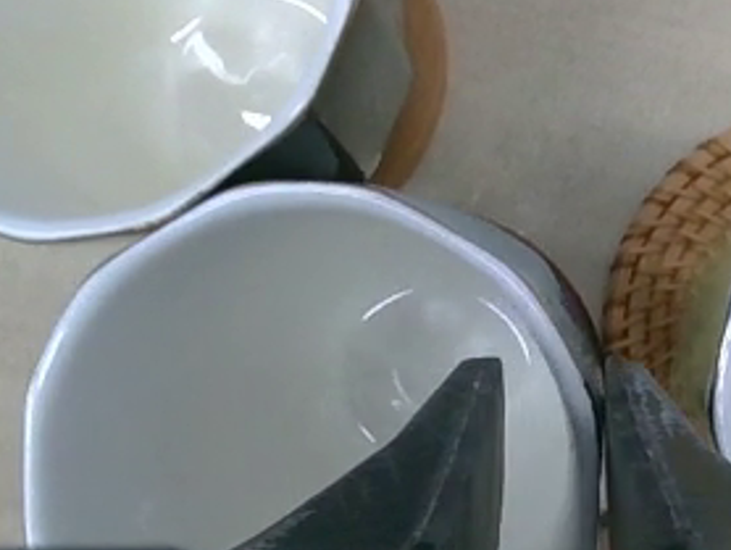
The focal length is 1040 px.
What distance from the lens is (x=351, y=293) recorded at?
17.9cm

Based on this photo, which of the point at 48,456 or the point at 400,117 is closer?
the point at 48,456

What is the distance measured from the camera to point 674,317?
0.245 m

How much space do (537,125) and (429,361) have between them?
94mm

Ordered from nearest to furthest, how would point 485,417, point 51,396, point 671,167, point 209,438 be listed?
point 485,417, point 51,396, point 209,438, point 671,167

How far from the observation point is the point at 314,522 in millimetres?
89

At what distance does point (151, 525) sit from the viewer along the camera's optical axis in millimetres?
164

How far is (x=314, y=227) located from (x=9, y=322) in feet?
0.503

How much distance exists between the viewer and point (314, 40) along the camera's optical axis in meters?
0.251

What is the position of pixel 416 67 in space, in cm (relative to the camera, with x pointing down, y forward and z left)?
(-5.1, 25.7, -1.3)

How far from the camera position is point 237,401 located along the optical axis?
0.573ft

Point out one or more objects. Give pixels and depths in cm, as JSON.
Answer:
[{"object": "woven coaster", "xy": [711, 230], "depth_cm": 24.4}, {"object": "light blue cup", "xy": [264, 401], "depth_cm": 17.9}]

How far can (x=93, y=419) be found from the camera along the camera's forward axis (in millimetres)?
155

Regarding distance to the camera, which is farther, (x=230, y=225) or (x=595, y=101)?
(x=595, y=101)

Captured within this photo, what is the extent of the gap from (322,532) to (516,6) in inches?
7.79

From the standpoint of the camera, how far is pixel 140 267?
14.7 cm

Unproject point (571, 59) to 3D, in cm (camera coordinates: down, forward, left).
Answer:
(-5.4, 25.5, -5.2)

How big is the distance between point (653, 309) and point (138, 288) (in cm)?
13.9
